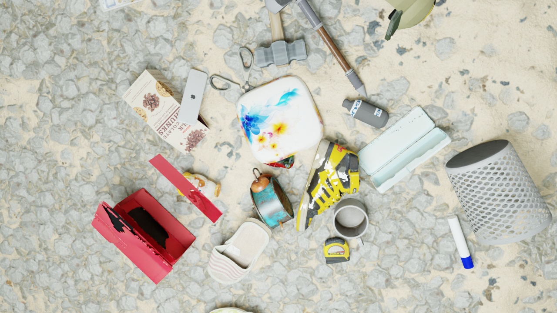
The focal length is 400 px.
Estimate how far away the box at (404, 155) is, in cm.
92.9
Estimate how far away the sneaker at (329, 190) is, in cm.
96.1
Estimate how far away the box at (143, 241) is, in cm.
91.7
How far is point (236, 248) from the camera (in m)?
0.991
